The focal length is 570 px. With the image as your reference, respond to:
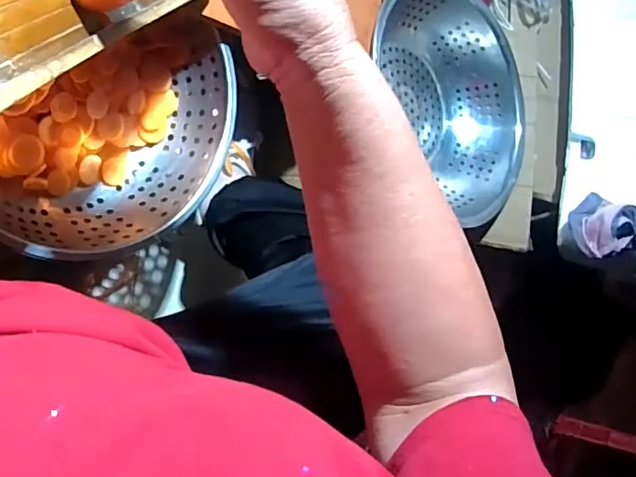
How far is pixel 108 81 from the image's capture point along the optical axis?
0.51 metres

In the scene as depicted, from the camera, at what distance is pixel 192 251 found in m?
0.83

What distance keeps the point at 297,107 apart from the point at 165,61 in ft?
1.15

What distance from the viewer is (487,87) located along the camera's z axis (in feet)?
3.04

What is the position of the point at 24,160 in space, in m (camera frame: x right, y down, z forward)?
(-0.278, -0.079, 0.485)

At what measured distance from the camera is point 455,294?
29.4cm

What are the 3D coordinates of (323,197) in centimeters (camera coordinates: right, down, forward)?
(0.3, -2.2, 30.6)

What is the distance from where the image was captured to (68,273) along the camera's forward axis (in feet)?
2.32

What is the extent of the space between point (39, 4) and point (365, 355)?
27.2 centimetres

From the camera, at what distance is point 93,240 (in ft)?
1.63

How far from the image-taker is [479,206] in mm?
864

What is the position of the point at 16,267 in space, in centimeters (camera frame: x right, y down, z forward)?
(-38.3, 3.7, 64.7)

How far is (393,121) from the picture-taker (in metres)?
0.28

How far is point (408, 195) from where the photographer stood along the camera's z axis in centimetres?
28.9
